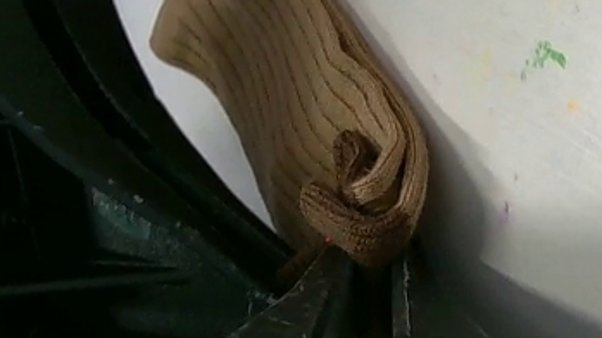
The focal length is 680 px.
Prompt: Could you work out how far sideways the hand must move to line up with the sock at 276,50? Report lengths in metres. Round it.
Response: 0.03 metres left

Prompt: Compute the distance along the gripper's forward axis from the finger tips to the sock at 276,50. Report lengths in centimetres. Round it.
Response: 5 centimetres

